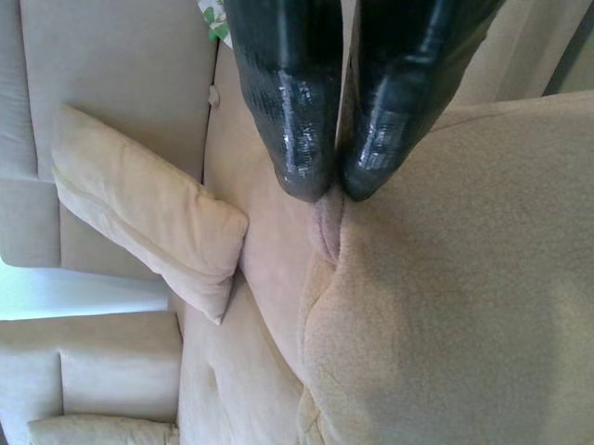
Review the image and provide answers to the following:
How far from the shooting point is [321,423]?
121 millimetres

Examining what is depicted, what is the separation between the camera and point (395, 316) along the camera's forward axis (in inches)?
4.05

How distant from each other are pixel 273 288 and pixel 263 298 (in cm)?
6.5

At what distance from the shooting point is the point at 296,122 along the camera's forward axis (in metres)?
0.062

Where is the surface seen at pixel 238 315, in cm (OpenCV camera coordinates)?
(-11.9, 17.4, 75.5)

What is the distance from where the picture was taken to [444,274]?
106 millimetres

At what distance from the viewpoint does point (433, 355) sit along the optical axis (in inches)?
4.14

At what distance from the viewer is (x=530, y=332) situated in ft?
0.351

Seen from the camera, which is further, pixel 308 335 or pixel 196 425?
pixel 196 425

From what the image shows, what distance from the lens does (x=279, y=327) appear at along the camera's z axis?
1.918 ft

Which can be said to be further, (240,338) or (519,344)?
(240,338)

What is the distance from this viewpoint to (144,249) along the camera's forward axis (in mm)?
744

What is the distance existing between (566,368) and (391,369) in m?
0.053

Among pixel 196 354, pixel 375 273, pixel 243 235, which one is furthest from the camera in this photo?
pixel 196 354

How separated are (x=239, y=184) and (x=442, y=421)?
620 millimetres

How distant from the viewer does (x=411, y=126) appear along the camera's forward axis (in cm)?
6.4

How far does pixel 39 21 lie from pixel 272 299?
2.497 ft

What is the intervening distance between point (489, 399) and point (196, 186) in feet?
2.177

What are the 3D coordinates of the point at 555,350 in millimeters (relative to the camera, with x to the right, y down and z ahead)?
(75, 35, 108)

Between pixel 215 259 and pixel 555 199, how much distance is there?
2.028 ft

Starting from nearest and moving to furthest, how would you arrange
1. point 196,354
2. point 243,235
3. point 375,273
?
1. point 375,273
2. point 243,235
3. point 196,354

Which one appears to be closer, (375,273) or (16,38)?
(375,273)

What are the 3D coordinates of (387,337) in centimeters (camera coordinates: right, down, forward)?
(2.5, 3.0, 10.3)
